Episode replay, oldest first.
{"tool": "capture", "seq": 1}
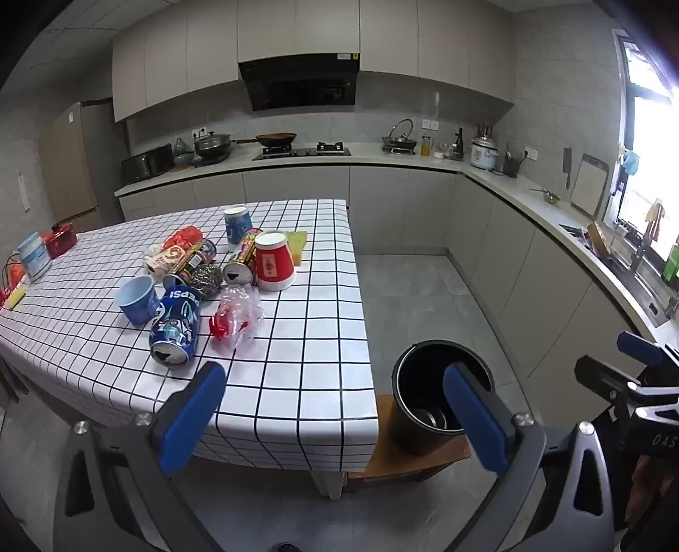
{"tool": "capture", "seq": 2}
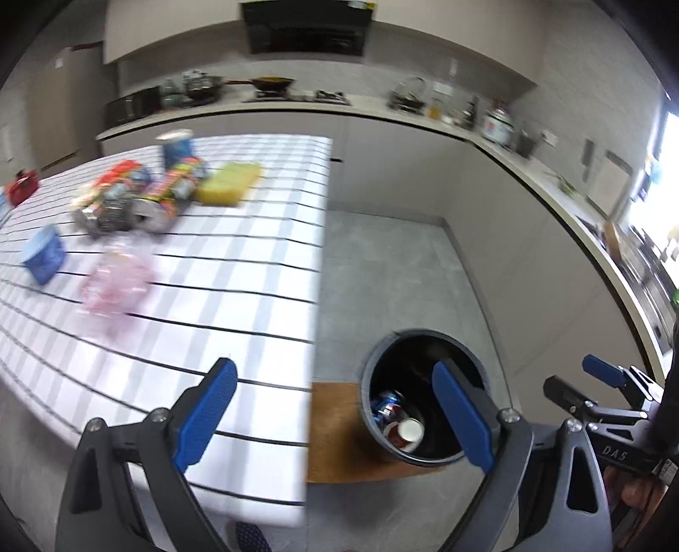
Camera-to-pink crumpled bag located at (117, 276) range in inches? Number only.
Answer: 5.8
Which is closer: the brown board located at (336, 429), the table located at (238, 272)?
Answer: table
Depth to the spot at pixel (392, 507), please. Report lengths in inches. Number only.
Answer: 27.5
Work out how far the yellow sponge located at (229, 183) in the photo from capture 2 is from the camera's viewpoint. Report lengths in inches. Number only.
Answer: 11.8
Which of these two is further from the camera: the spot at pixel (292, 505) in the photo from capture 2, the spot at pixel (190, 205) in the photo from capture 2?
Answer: spot at pixel (190, 205) in the photo from capture 2
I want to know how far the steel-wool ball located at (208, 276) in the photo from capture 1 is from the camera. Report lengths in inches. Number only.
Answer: 15.2
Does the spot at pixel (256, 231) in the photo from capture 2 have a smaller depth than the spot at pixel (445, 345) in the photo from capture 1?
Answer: Yes.
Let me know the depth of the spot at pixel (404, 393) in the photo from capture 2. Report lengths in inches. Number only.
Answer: 22.2
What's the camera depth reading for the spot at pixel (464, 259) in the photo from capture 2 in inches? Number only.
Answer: 62.9
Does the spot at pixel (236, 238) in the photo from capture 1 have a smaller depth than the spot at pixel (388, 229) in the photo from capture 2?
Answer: Yes.
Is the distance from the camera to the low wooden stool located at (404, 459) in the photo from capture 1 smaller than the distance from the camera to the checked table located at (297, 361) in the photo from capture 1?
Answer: No.
